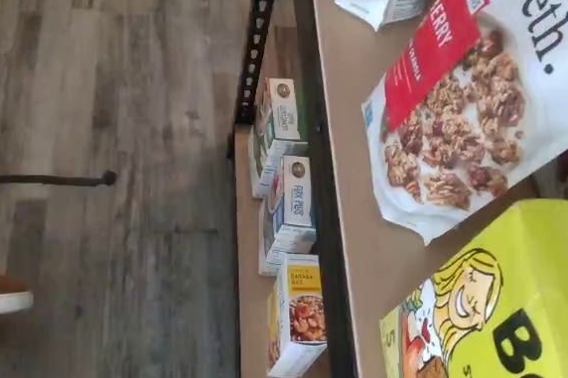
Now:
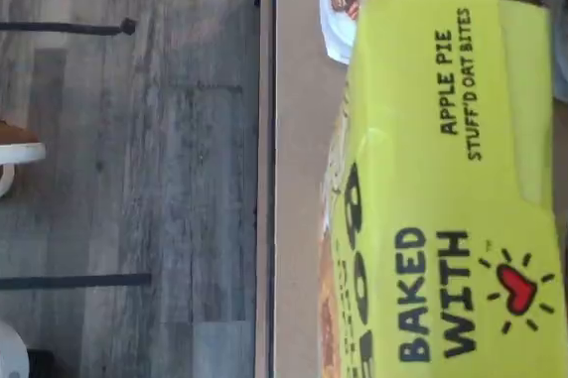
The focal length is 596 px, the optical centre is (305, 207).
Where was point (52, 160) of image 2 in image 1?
[35, 308]
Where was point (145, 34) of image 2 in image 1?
[125, 184]
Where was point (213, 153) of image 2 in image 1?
[192, 294]
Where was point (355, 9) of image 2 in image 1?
[412, 185]
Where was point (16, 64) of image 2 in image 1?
out of view
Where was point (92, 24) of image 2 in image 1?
[74, 176]
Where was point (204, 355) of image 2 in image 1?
out of view
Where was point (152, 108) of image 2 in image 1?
[132, 253]
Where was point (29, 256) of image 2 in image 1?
out of view
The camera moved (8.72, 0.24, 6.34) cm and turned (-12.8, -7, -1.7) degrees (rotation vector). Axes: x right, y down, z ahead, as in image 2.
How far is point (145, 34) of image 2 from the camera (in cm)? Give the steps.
In image 1: (125, 184)
Lens distortion: small
Without the rotation = (125, 184) rotated by (12.8, 7, 1.7) degrees = (200, 45)
Shift in x = 200 - 145 = 55 px
Pixels from centre = 200 - 305 = -105 px
Depth = (focal length * move right - pixels from centre * move ahead) / shift = (596 * 8.72 - (-105) * 6.34) / 55 = (5197.12 - (-665.7)) / 55 = 5862.82 / 55 = 106.6 cm
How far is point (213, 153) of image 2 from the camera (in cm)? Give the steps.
In image 1: (192, 294)
Lens distortion: small
Without the rotation = (192, 294) rotated by (12.8, 7, 1.7) degrees = (266, 157)
Shift in x = 266 - 213 = 53 px
Pixels from centre = 266 - 305 = -39 px
Depth = (focal length * move right - pixels from centre * move ahead) / shift = (596 * 8.72 - (-39) * 6.34) / 53 = (5197.12 - (-247.26)) / 53 = 5444.38 / 53 = 102.7 cm
